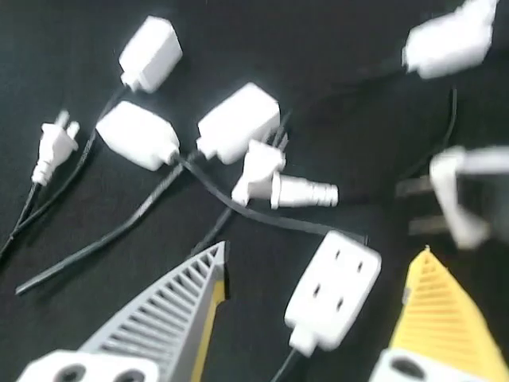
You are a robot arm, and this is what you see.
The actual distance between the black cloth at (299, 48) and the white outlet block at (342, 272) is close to 19 cm.
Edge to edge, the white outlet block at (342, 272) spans 3 cm.
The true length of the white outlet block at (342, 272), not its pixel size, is 6 cm.
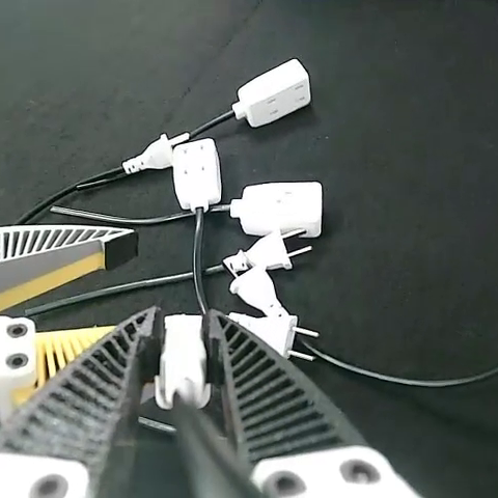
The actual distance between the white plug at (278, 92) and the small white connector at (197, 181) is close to 8 cm.
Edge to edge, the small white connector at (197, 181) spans 3 cm.
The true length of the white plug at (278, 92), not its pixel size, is 5 cm.
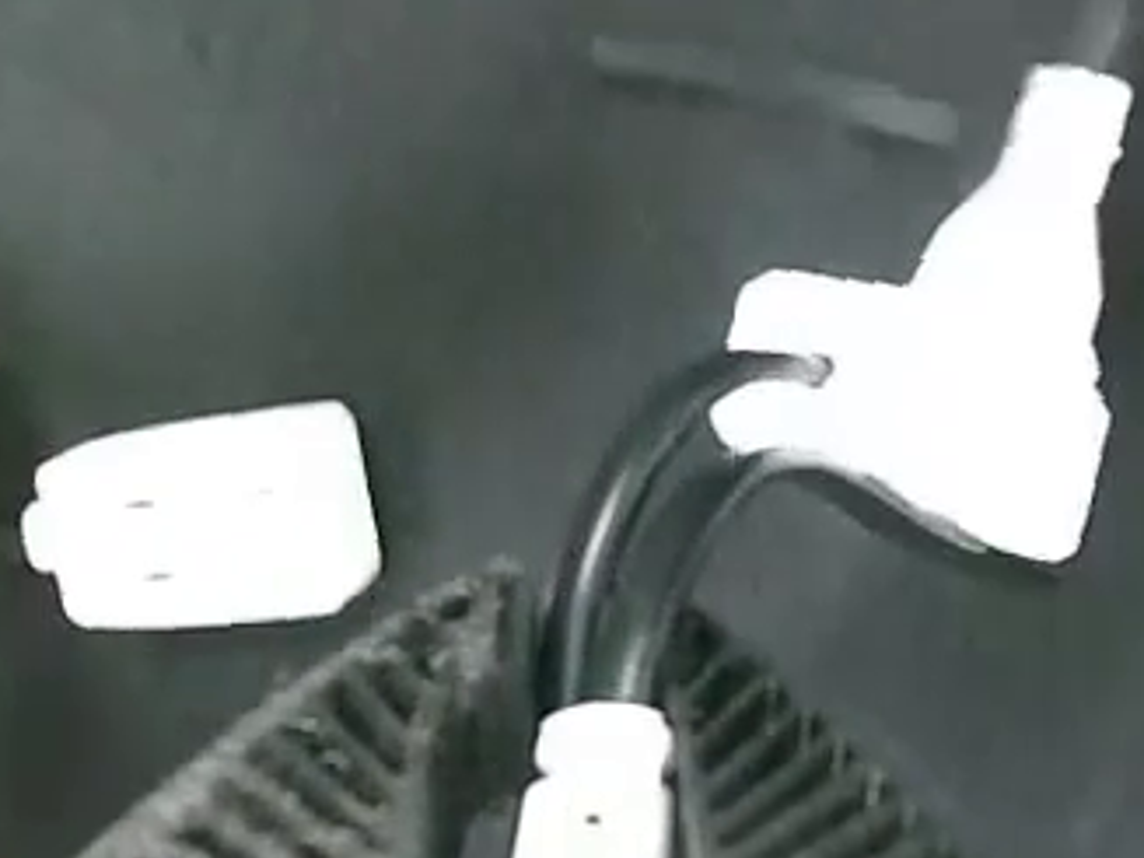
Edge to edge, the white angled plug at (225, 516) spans 3 cm.
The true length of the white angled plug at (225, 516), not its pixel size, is 5 cm.
